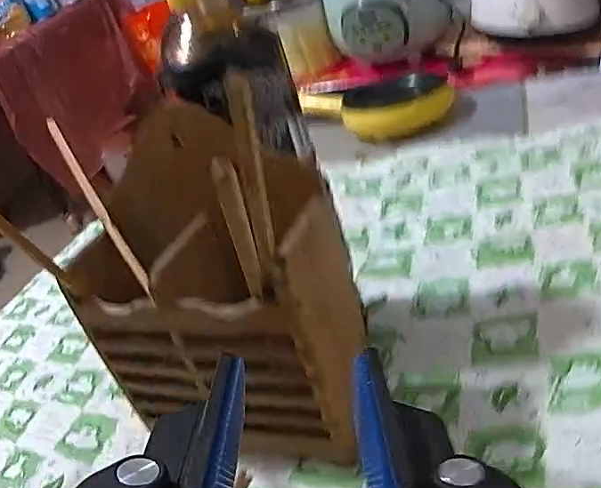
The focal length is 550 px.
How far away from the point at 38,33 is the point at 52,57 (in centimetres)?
10.4

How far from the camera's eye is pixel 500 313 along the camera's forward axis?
0.351 m

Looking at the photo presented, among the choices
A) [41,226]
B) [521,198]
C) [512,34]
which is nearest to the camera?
[521,198]

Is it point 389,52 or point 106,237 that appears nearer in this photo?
point 106,237

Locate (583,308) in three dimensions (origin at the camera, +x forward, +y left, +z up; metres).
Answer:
(0.323, -0.185, -0.043)

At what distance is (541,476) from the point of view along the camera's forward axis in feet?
0.784

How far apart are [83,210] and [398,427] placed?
83.76 inches

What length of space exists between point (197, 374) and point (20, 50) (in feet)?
5.627

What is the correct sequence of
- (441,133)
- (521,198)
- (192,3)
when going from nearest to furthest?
(192,3)
(521,198)
(441,133)

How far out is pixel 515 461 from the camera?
0.252 meters

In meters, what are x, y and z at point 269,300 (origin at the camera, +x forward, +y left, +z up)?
(0.240, 0.014, -0.025)

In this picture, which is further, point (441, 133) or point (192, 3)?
point (441, 133)

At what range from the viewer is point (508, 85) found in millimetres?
709

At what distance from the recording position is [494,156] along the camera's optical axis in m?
0.529

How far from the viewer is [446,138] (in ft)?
2.040

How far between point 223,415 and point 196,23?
0.240 metres

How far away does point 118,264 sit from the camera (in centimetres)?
32.1

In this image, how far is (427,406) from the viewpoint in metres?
0.306

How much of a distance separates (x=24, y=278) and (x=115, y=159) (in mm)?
595

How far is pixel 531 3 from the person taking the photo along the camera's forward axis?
72.4cm

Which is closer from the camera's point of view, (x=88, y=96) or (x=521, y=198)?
(x=521, y=198)

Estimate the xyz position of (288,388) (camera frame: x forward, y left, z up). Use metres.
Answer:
(0.269, 0.006, -0.073)

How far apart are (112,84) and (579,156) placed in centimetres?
192.6
